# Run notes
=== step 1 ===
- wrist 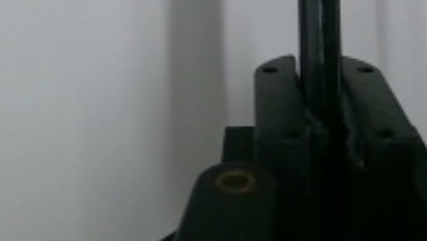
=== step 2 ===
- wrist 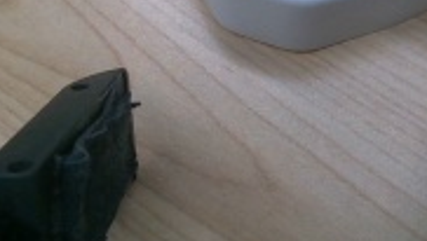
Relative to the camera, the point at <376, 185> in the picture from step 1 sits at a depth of 7.7 cm.
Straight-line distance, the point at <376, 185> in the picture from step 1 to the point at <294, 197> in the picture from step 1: 1.3 cm.
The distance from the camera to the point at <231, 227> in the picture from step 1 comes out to 6.5 cm.
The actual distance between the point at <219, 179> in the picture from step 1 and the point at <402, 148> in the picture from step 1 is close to 2.8 cm.
